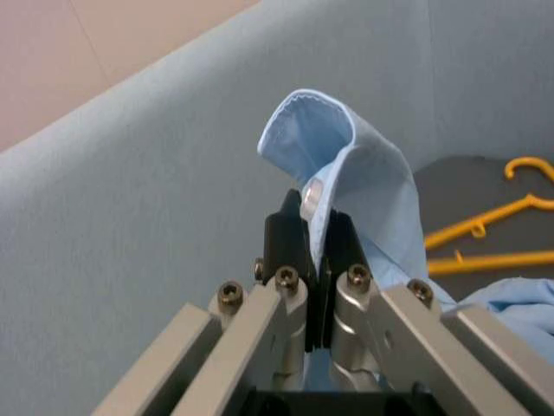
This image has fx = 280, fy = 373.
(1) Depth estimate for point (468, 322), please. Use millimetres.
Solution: Around 74 millimetres.
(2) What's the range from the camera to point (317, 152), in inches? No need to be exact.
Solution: 6 inches or so.
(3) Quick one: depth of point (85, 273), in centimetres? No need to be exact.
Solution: Close to 37 centimetres.
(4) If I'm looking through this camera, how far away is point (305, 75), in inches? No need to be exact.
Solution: The depth is 19 inches.
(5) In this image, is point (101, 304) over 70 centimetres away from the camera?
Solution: No
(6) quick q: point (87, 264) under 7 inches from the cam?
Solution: No
